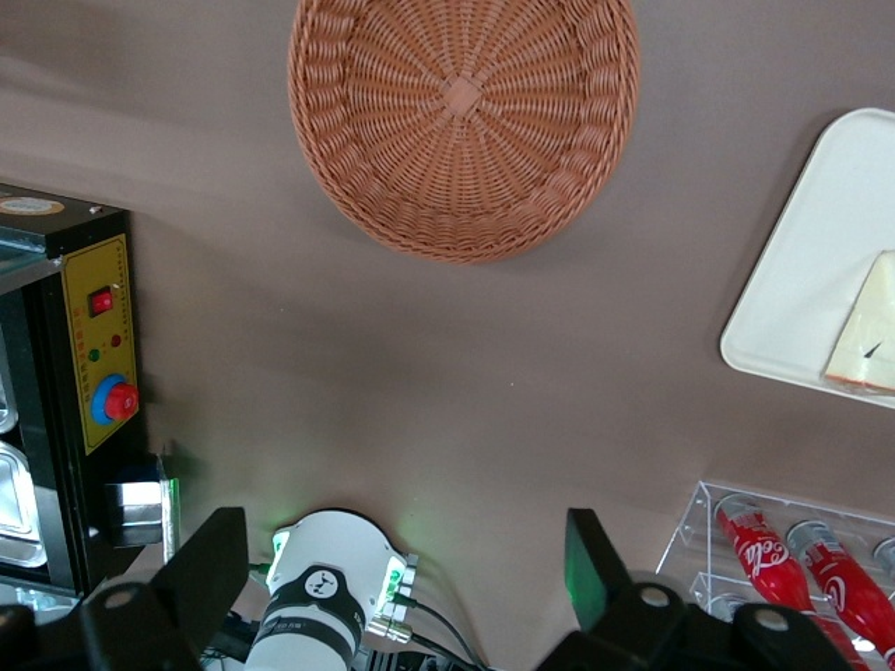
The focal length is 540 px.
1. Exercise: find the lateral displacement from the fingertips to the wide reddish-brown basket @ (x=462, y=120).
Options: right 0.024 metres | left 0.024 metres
right 0.024 metres
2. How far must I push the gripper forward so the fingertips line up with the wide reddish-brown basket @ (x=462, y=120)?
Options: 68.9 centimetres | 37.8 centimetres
37.8 centimetres
